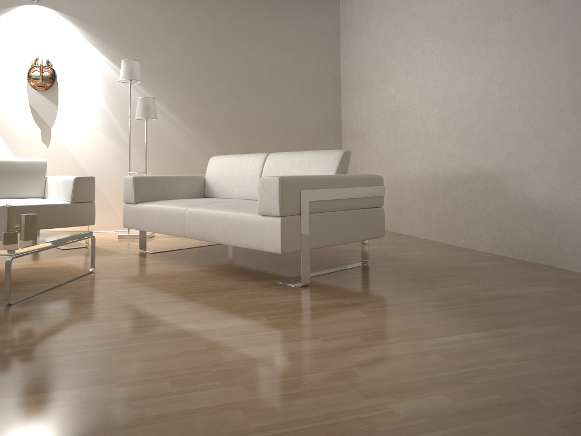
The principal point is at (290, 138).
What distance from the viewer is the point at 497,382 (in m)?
1.42

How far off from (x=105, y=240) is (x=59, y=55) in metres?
1.99

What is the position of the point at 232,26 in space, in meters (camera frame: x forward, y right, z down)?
(5.64, -0.65, -1.27)

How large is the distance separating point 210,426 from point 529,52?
2.99 m

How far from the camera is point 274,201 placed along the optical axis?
254 centimetres

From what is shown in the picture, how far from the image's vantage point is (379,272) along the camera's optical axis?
2.93 meters

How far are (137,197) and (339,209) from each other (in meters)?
1.64

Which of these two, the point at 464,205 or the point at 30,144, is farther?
the point at 30,144

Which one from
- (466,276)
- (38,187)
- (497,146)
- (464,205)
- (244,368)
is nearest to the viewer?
(244,368)

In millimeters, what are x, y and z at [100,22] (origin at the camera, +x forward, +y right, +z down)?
(5180, -1985, -1203)

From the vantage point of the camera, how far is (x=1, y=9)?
4889 millimetres

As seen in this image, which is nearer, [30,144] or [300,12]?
[30,144]

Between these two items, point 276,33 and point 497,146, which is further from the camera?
point 276,33

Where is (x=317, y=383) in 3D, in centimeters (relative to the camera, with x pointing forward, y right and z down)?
(142, 8, 70)

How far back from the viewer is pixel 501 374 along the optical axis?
4.82ft

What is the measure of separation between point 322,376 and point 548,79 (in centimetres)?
248

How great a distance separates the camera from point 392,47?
4.91 m

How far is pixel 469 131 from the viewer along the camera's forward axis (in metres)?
3.81

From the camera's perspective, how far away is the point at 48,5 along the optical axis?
503cm

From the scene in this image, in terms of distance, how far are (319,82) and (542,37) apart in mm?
3058

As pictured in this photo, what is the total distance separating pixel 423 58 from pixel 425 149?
80 cm

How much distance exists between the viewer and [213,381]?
1.44 meters

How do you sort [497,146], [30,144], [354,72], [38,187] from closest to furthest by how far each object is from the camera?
[497,146], [38,187], [30,144], [354,72]
